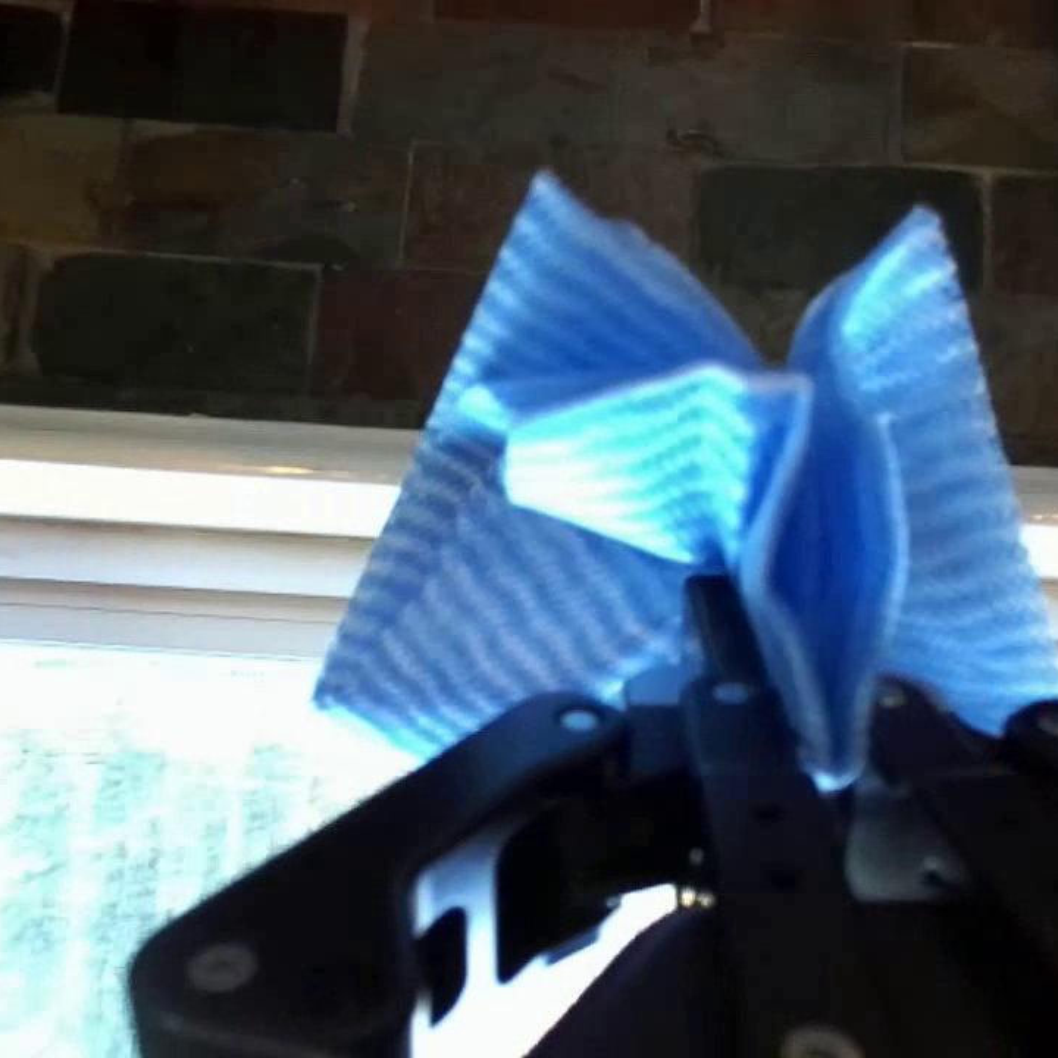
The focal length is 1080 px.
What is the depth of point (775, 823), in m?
0.095
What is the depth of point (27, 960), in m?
0.444
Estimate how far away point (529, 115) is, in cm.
38.0
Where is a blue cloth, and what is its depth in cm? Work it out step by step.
Pixel: (637, 460)
Edge pixels: (415, 459), (1016, 505)
Apparent size = √((1016 − 415)² + (505 − 459)²) = 603 px
Actual size ≈ 8.6 cm
Depth = focal length × actual size ÷ apparent size = 1080 × 8.6 ÷ 603 = 15.4 cm
